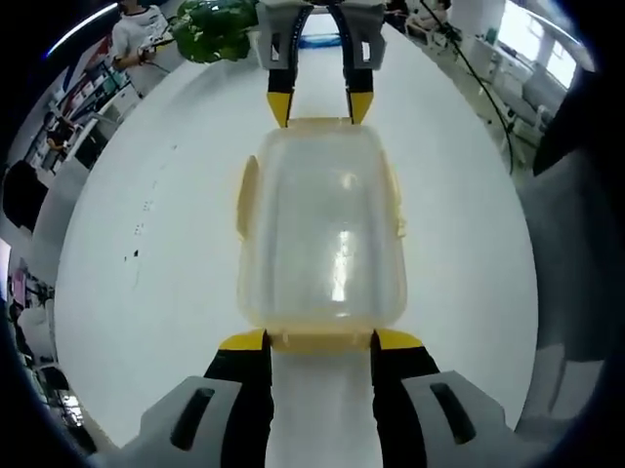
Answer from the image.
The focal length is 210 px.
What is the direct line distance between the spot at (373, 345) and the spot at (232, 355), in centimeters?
6.7 centimeters
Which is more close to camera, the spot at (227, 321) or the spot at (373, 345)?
the spot at (373, 345)
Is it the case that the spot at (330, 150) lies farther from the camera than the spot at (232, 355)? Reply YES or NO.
YES
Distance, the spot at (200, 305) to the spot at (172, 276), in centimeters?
5.8 centimeters
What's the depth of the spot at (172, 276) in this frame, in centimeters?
20.3 centimeters
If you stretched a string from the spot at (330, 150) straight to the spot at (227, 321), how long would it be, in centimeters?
20.8 centimeters
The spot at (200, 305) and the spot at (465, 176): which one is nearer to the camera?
the spot at (200, 305)
